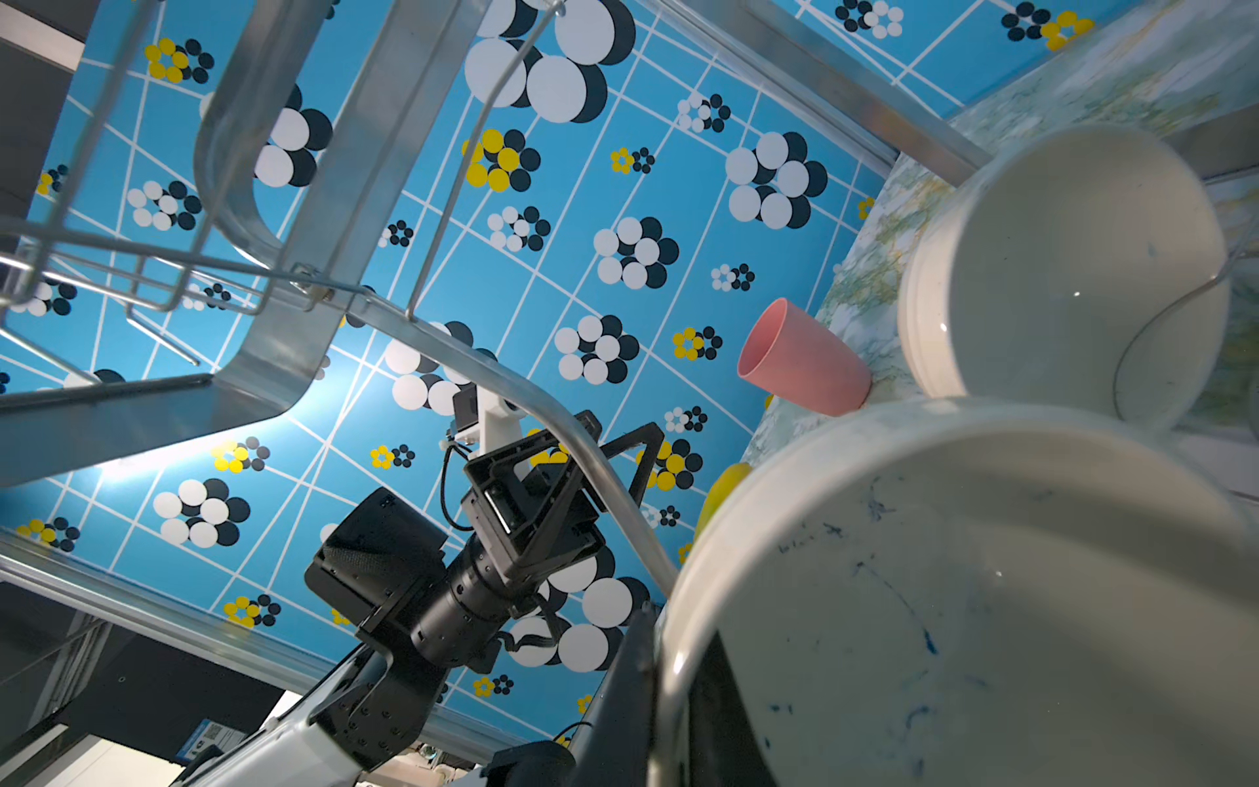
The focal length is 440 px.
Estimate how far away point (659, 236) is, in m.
0.635
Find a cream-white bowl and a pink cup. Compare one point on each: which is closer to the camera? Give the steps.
Cream-white bowl: at (1077, 233), depth ≈ 17.3 cm
Pink cup: at (797, 362), depth ≈ 38.4 cm
Compare the depths: 17.3 < 38.4
Closer to the camera: cream-white bowl
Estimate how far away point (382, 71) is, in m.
0.170
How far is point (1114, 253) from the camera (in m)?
0.174
